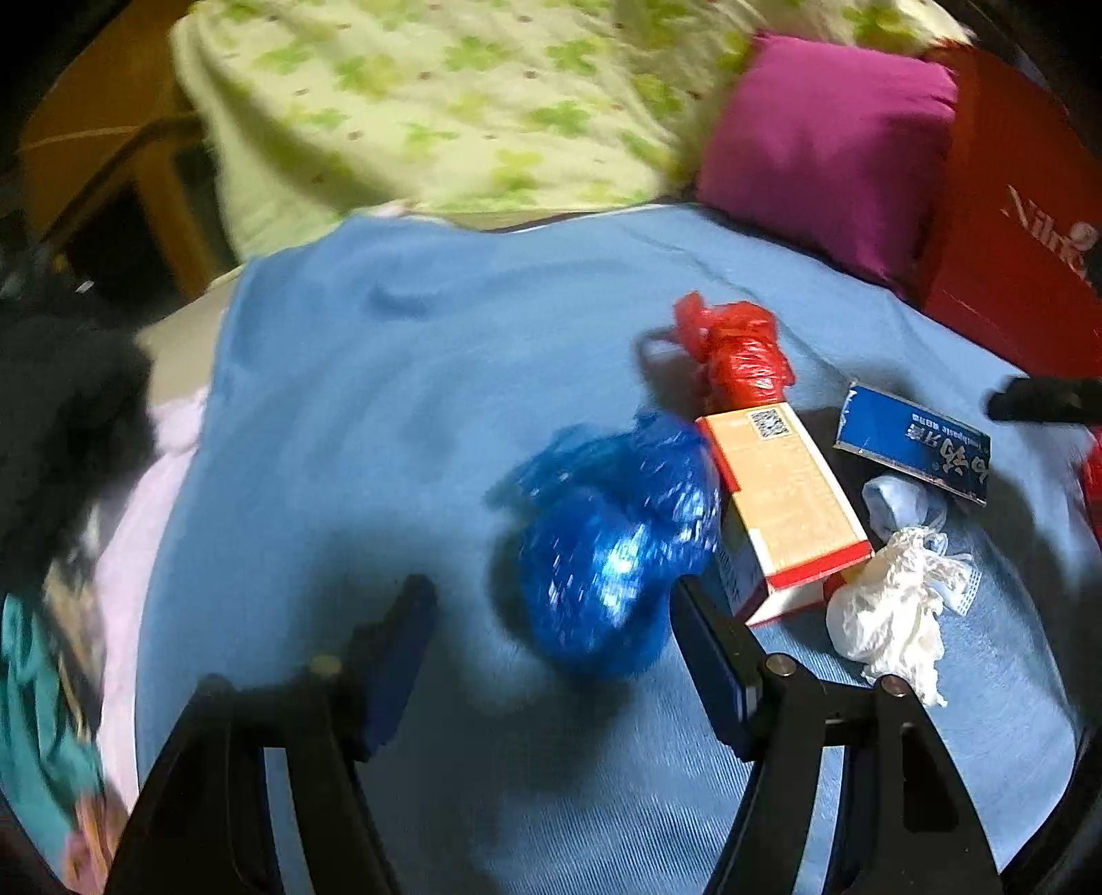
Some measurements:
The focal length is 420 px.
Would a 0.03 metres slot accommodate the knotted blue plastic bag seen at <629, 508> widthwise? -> nope
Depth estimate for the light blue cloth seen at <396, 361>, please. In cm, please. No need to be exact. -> 32
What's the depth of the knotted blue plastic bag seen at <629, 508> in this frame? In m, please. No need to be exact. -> 0.13
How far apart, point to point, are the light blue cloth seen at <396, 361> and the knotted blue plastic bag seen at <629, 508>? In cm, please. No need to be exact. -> 26
